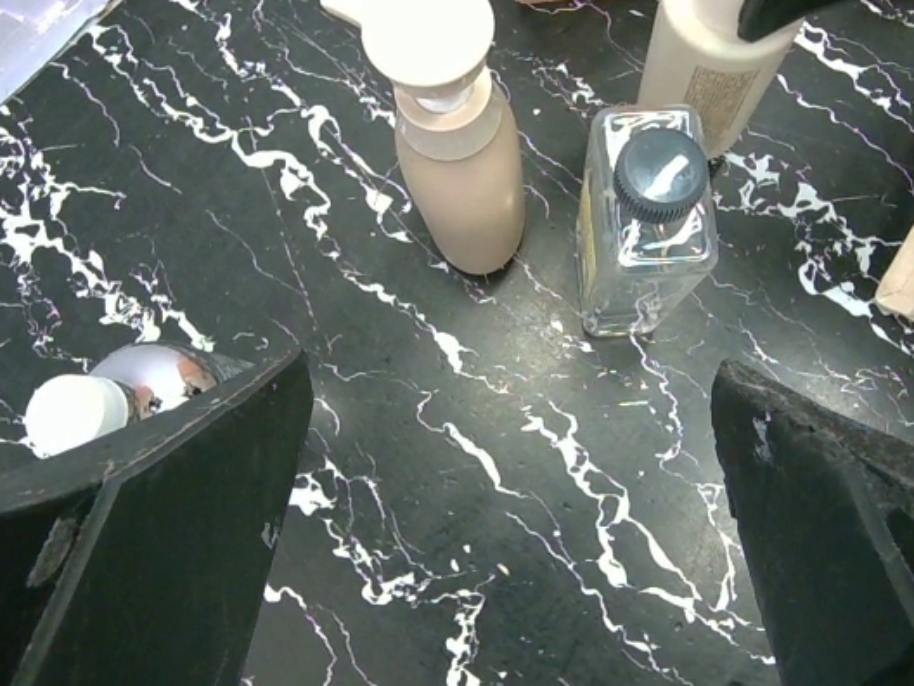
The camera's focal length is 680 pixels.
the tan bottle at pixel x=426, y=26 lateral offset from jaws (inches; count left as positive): 1.2
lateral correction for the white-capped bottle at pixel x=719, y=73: right
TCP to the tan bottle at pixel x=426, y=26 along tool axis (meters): 0.147
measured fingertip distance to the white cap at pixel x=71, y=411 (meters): 0.201
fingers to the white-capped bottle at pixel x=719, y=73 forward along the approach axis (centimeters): 21.1
